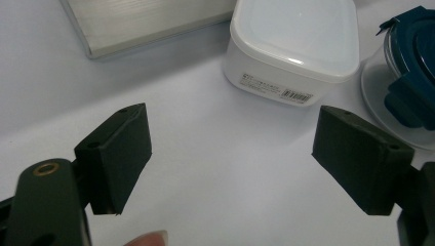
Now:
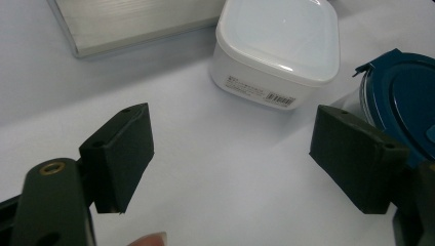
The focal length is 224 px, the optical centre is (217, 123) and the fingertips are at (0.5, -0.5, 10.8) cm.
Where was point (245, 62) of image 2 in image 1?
[261, 58]
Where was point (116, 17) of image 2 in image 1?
[128, 17]
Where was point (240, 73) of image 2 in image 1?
[255, 70]
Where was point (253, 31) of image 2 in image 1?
[269, 26]
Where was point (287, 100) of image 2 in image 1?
[304, 97]
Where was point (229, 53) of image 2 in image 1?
[244, 50]
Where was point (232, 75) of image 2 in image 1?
[247, 72]
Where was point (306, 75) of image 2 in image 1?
[324, 70]
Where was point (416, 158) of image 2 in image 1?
out of view
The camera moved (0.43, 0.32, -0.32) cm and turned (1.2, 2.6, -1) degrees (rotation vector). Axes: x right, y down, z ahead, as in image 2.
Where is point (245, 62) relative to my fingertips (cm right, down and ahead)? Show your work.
Same point in image 1: (261, 58)
Lens distortion: small
With the camera's turn undone = (261, 58) rotated by (-1.2, -2.6, 1) degrees = (251, 64)
Disparity in x = 251 - 245 = 6 px, too small to triangulate
Depth ≈ 18.2 cm
Right of the camera = (x - centre x) * depth / focal length = (245 - 217) * 18.2 / 224 = 2.3 cm
Down from the camera = (y - centre y) * depth / focal length = (62 - 123) * 18.2 / 224 = -5.0 cm
Offset = (right, down, depth) - fingertips = (2.3, -5.0, 18.2) - (0.5, -0.5, 10.8) = (1.8, -4.5, 7.4) cm
Between the fingers? no
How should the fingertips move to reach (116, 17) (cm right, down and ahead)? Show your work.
Same point in image 1: (128, 17)
Lens distortion: small
With the camera's turn undone = (128, 17) rotated by (-1.2, -2.6, 1) degrees = (119, 19)
Disparity in x = 119 - 116 = 3 px, too small to triangulate
Depth ≈ 22.7 cm
Right of the camera ≈ -10.4 cm
Down from the camera ≈ -10.8 cm
Offset = (right, down, depth) - fingertips = (-10.4, -10.8, 22.7) - (0.5, -0.5, 10.8) = (-10.9, -10.3, 11.9) cm
Between the fingers? no
